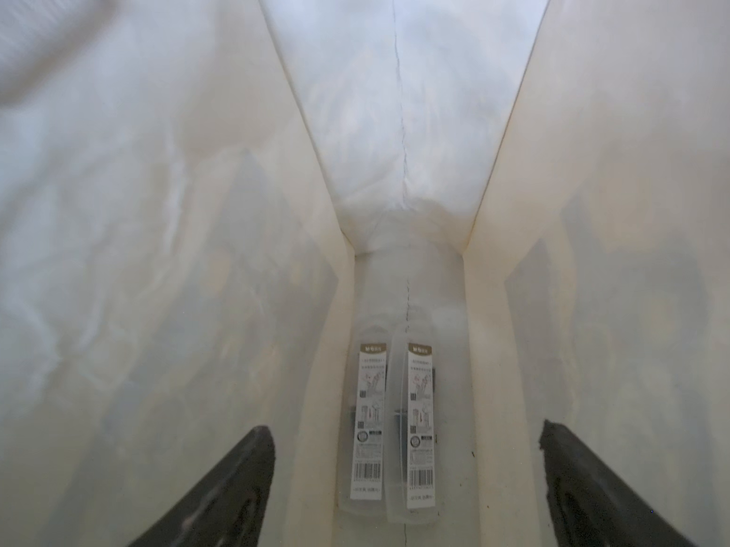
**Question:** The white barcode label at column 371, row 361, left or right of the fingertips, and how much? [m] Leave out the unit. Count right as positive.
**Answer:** -0.032

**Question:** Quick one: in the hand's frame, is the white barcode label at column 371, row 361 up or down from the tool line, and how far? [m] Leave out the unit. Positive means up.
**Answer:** -0.113

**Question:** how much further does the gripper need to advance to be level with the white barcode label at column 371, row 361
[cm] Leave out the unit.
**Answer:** 15.4

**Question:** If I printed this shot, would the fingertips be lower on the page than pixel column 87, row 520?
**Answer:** no

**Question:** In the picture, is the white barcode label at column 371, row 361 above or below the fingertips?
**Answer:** above

